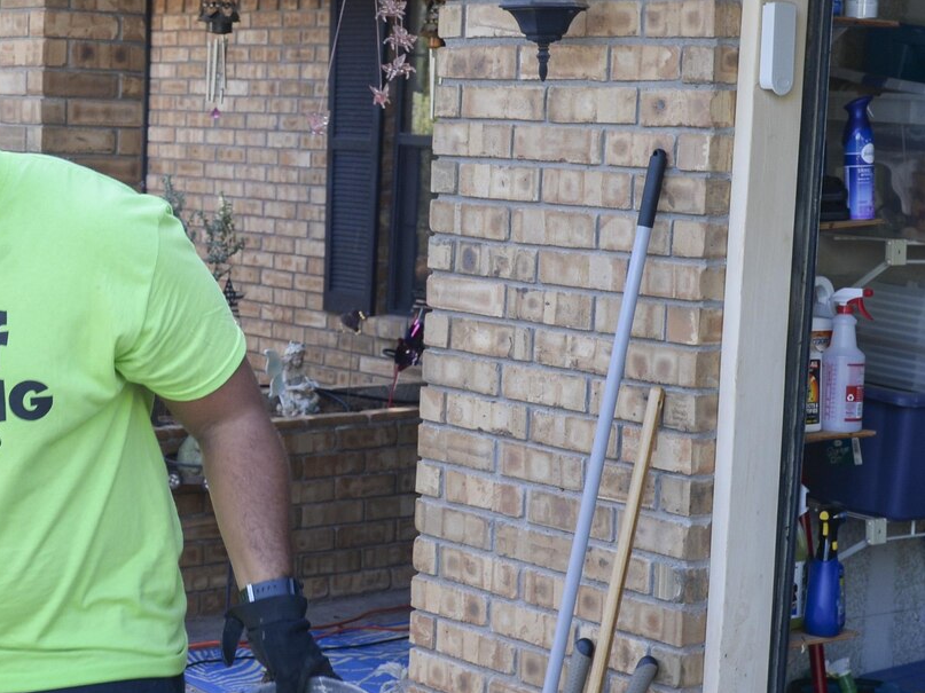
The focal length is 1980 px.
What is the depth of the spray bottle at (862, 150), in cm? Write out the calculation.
Edge pixels: (859, 95), (861, 220)
Physical size ≈ 30.1 cm
Size in pixels = √((861 − 859)² + (220 − 95)²) = 125 px
Depth = focal length × physical size / size in pixels = 1980 × 30.1 / 125 = 476.8 cm
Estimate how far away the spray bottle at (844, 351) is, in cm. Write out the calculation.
Edge pixels: (844, 288), (841, 433)
Physical size ≈ 35.0 cm
Size in pixels = √((844 − 841)² + (433 − 288)²) = 145 px
Depth = focal length × physical size / size in pixels = 1980 × 35.0 / 145 = 477.9 cm
